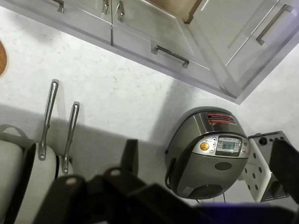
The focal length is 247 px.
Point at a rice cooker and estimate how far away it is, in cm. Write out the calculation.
Location: (199, 171)
Edge pixels: (187, 198), (227, 110)
Apparent size = sqrt((227 - 187)^2 + (198 - 110)^2) = 97 px
Actual size ≈ 33.4 cm
Distance from the camera = focal length * actual size / apparent size = 247 * 33.4 / 97 = 85.0 cm
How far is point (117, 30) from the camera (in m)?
0.835
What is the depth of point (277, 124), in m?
0.979
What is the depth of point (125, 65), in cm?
69.4
